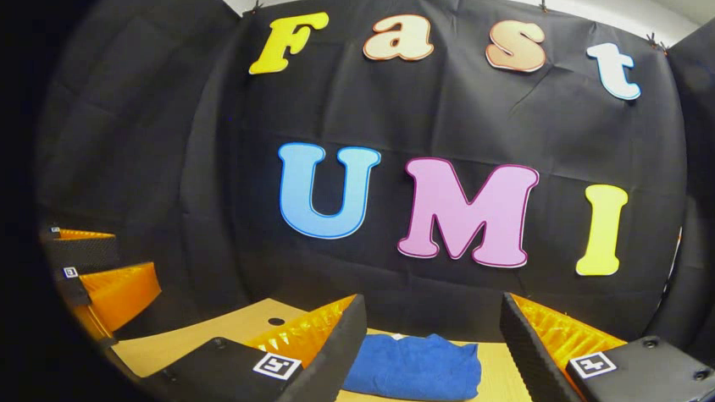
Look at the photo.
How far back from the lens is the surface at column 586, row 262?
0.587m.
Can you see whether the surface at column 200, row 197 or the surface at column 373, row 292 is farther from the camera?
The surface at column 200, row 197.
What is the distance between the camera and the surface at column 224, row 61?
1.118m.
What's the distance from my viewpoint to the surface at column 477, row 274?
0.720m.
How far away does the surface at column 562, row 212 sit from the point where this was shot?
0.637m.
